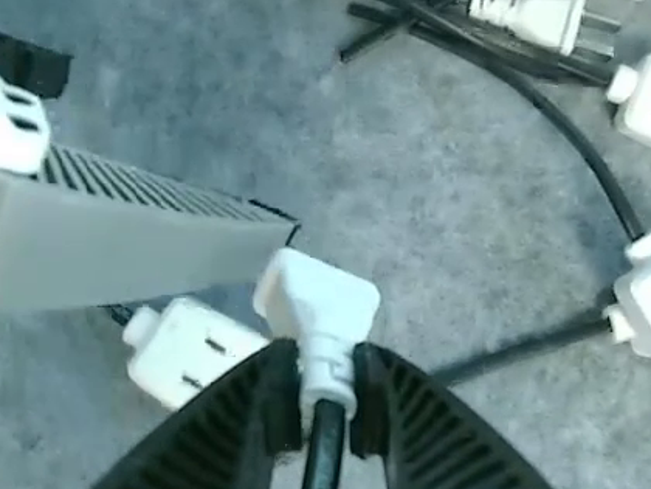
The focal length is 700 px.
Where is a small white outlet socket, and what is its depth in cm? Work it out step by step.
Pixel: (192, 351)
Edge pixels: (131, 378), (221, 314)
Size in pixels = √((221 - 131)² + (378 - 314)²) = 110 px
True size ≈ 3.0 cm
Depth = focal length × true size / size in pixels = 700 × 3.0 / 110 = 19.1 cm
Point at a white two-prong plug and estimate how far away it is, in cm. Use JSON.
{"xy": [316, 314], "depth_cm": 13.5}
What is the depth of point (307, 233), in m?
0.23
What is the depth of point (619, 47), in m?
0.26
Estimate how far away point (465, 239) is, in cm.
23.7
